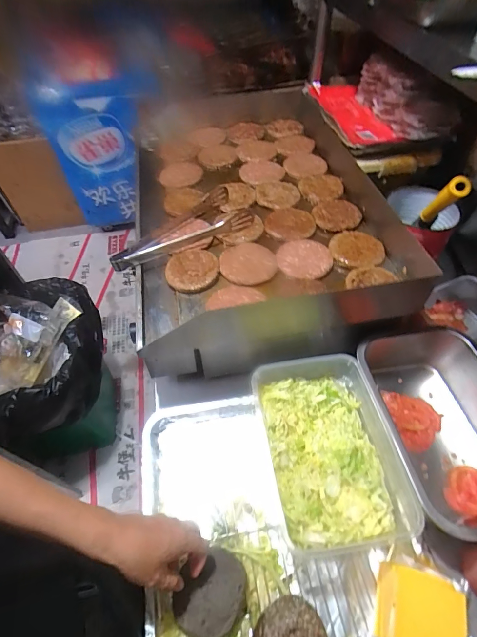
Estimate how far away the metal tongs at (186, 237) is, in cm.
68.2
